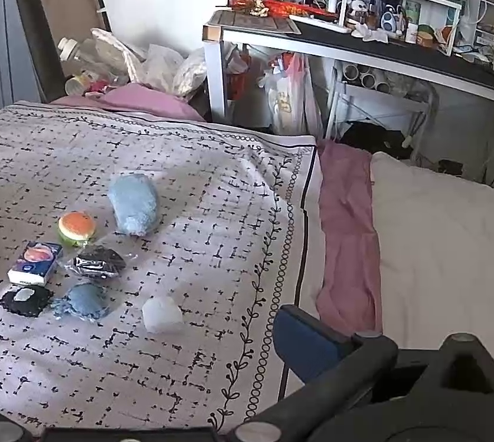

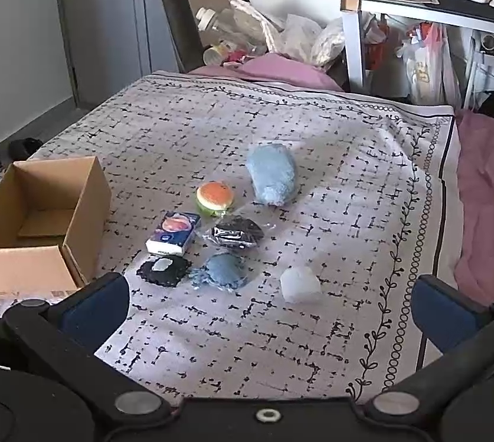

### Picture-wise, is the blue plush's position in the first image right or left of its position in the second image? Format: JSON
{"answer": "left"}

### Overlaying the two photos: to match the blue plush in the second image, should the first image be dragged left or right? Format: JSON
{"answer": "right"}

